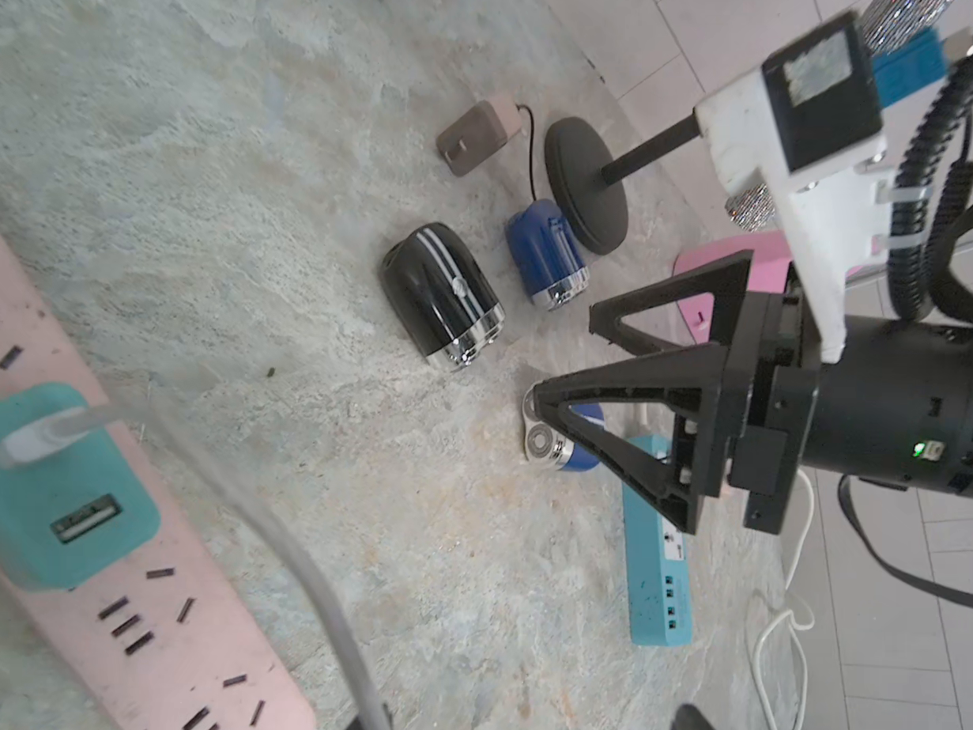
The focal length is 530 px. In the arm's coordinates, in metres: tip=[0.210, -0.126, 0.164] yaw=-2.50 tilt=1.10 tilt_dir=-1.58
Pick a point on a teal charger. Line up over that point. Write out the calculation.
Teal charger: pixel (40, 482)
Spot straight below the gripper: (218, 673)
Gap right in the image: about -0.062 m
Gap up in the image: about 0.044 m
Image right, in the arm's axes = (cos(yaw), sin(yaw)) = (cos(-2.50), sin(-2.50)) = (-0.801, -0.598)
Image up, in the arm's axes = (-sin(yaw), cos(yaw)) = (0.598, -0.801)
Move = gap right * image right + gap up * image up = -0.062 * (-0.801, -0.598) + 0.044 * (0.598, -0.801) = (0.076, 0.002) m
New position = tip + move = (0.210, -0.126) + (0.076, 0.002) = (0.286, -0.124) m
Distance to move = sqrt(0.076^2 + 0.002^2) = 0.076 m
Already lined up (within 0.02 m)? 0.076 >= 0.02, so no
